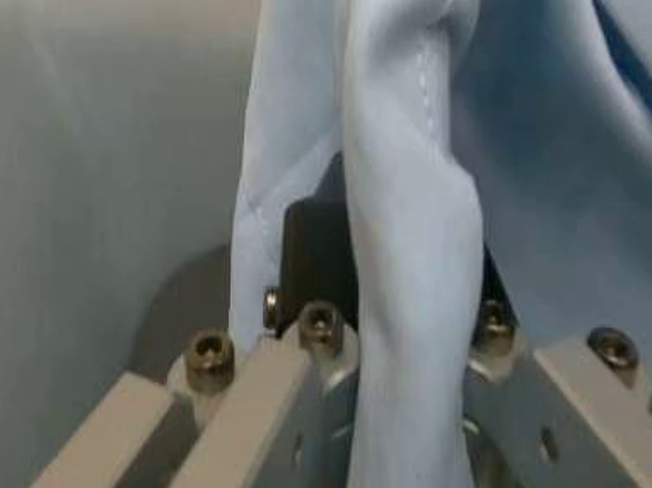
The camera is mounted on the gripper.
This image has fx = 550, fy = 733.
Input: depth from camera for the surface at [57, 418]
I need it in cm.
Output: 60.8
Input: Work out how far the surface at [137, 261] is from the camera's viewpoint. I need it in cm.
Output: 77.0
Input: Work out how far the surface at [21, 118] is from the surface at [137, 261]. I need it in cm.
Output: 22.4
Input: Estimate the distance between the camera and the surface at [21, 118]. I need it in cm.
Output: 59.8
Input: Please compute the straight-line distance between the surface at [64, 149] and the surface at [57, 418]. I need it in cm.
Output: 23.6
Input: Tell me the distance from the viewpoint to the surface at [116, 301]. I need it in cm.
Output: 73.3
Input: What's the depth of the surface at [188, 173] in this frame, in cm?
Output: 73.6
